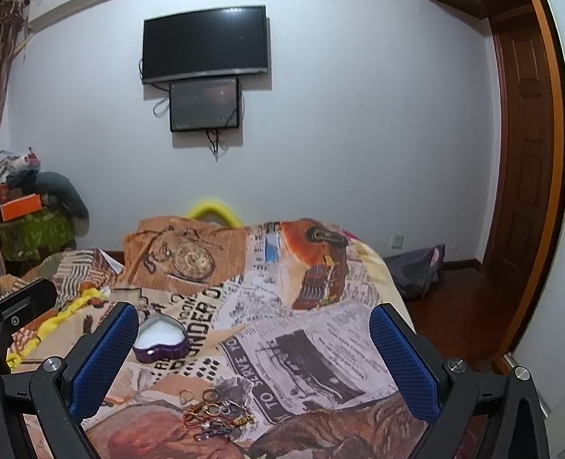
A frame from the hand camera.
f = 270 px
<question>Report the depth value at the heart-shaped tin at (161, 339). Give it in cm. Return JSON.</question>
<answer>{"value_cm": 40.6}</answer>
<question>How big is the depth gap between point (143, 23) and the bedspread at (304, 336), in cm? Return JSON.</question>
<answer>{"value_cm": 74.4}</answer>
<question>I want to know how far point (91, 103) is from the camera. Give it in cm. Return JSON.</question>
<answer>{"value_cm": 130.3}</answer>
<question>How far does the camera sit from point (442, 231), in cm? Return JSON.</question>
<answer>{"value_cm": 176.0}</answer>
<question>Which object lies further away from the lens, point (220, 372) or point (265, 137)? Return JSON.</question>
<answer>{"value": "point (265, 137)"}</answer>
